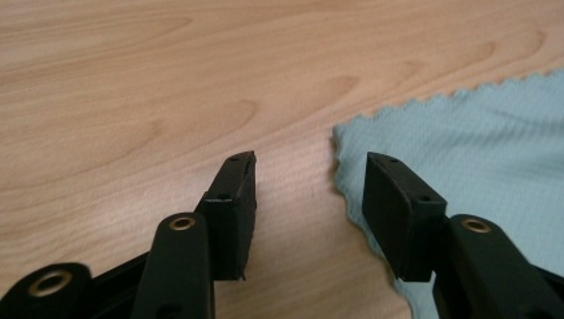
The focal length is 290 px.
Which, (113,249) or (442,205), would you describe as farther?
(113,249)

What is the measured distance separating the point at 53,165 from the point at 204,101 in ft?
0.21

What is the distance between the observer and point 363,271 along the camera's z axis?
102 millimetres

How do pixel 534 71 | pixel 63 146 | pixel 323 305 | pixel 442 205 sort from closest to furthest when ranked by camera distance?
pixel 442 205 → pixel 323 305 → pixel 63 146 → pixel 534 71

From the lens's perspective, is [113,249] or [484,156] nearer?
[113,249]

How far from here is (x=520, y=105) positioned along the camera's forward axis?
138 millimetres

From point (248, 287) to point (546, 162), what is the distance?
0.448 ft

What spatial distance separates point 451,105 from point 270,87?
86mm

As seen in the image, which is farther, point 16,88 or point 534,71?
point 534,71

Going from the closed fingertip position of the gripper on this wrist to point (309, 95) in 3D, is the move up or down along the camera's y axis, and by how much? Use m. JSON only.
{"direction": "up", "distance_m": 0.038}

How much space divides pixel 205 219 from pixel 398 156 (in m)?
0.09

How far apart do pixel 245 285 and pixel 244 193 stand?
0.128 feet

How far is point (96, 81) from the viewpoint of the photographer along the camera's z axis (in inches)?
5.21

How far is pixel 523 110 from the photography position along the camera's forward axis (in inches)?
5.39

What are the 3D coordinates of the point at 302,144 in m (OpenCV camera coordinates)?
(0.009, -0.007, 0.123)

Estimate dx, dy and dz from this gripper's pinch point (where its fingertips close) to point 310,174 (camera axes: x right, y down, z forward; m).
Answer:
(0.002, -0.001, 0.004)

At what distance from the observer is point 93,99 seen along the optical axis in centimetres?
12.8

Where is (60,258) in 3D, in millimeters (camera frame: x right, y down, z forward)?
(-77, 34, 99)

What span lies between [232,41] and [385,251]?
4.80 inches

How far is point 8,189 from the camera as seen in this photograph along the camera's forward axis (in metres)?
0.11

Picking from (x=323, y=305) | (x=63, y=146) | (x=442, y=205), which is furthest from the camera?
(x=63, y=146)

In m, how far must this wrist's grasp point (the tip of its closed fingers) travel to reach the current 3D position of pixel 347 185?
0.02

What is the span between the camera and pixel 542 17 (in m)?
0.17

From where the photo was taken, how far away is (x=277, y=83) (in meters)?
0.14

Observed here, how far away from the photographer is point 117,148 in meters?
0.12

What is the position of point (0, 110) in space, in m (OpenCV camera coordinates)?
(-0.121, -0.021, 0.123)

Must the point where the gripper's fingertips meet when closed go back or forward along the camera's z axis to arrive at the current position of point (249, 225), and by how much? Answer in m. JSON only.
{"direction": "back", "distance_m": 0.029}
